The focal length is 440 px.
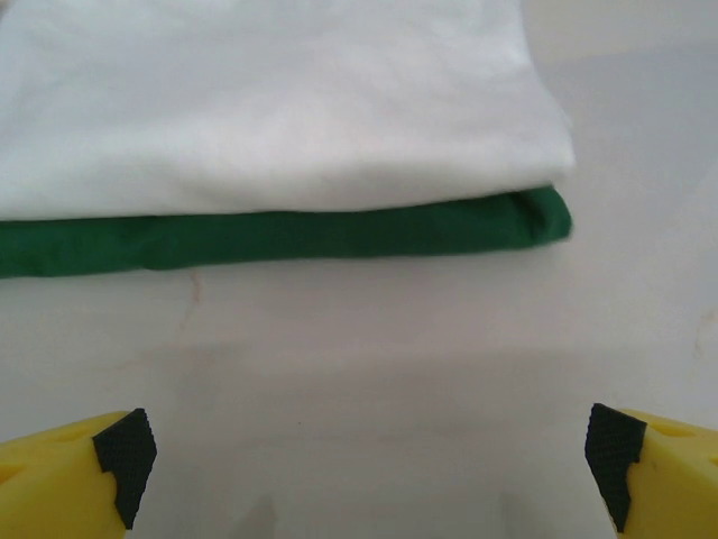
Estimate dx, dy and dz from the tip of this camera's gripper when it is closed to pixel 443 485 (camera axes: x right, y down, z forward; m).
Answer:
(0.023, 0.027, 0.032)

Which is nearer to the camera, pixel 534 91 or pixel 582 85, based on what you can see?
pixel 534 91

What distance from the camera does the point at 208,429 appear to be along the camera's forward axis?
141 millimetres

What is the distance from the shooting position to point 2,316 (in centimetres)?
17.3

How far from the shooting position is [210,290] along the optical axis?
172 mm

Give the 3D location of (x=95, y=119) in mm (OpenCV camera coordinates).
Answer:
(-92, -52, 153)

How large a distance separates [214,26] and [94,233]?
0.11 metres

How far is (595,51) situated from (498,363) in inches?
8.09

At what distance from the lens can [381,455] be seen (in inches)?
5.19

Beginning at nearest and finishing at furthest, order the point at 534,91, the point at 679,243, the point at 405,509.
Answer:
1. the point at 405,509
2. the point at 534,91
3. the point at 679,243

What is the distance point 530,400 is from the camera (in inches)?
5.42

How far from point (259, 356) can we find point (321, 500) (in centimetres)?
5.1

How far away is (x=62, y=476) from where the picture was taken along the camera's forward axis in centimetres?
6.9

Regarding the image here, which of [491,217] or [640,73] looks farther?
[640,73]

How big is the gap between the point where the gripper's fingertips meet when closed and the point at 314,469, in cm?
4.8

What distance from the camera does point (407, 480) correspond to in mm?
127

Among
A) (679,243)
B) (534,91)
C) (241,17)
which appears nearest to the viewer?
(534,91)

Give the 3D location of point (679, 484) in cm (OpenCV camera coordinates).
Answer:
(4.9, 3.3, 6.7)

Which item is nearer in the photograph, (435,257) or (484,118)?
(484,118)

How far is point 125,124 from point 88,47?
80 millimetres

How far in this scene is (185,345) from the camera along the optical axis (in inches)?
6.25

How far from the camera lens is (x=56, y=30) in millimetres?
203

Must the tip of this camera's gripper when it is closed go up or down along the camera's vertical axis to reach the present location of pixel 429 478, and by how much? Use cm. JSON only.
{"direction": "down", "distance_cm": 2.6}

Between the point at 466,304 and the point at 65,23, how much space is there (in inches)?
8.87

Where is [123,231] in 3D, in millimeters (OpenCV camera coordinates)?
(-89, -14, 166)

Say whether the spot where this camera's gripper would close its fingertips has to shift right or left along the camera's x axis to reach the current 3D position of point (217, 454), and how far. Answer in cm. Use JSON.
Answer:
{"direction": "left", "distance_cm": 4.6}

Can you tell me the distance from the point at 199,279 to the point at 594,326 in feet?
0.48
